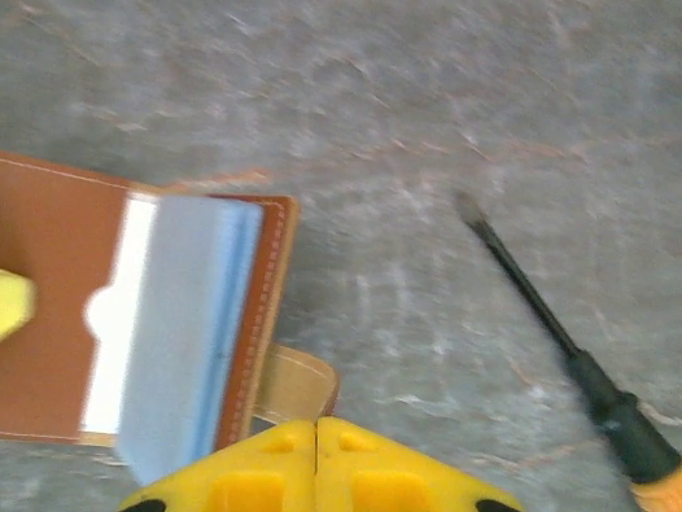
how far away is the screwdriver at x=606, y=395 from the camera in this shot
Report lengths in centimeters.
16.2 centimeters.

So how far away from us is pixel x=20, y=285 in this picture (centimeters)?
17.2 centimeters.

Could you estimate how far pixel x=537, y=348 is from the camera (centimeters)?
17.7 centimeters.

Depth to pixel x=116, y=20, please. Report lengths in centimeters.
20.5 centimeters.

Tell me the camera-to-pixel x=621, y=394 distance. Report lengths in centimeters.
16.1 centimeters.

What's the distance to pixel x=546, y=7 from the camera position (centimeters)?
18.0 centimeters.

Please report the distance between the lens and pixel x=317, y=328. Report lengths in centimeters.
18.8 centimeters.

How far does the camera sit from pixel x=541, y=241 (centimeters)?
17.8 centimeters.

